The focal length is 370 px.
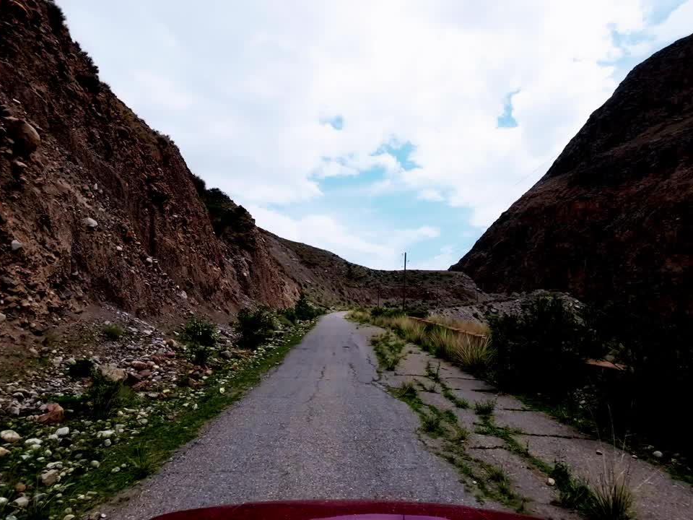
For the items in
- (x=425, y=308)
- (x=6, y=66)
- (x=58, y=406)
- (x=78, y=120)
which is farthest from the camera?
(x=425, y=308)

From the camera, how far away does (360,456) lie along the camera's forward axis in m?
4.13

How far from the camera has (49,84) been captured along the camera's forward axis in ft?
35.2

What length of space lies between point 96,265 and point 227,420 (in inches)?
251

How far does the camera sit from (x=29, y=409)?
4762mm

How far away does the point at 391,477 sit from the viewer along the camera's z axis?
11.9 feet

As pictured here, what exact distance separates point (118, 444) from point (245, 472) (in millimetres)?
1751

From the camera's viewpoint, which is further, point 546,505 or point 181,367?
point 181,367

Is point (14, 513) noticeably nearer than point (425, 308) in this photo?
Yes

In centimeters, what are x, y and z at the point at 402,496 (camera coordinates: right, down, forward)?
(49, 207, 322)

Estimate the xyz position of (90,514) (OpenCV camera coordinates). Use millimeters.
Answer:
(-2006, 2000, 2902)

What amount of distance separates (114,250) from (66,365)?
4.86m

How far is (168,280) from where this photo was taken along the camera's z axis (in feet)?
40.8

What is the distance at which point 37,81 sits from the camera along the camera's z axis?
1032 centimetres

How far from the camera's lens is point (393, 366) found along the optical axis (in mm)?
9766

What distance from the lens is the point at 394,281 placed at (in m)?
76.7

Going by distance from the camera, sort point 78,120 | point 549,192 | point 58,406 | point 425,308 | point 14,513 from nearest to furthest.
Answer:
point 14,513 → point 58,406 → point 78,120 → point 425,308 → point 549,192

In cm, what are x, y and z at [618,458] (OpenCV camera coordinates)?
(316, 231, 426)

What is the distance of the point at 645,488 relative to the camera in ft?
11.5

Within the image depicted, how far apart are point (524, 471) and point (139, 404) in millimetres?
5299

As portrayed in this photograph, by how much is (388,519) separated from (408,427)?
3.57 metres

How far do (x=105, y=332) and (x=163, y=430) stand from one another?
13.4 feet

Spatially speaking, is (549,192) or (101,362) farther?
(549,192)
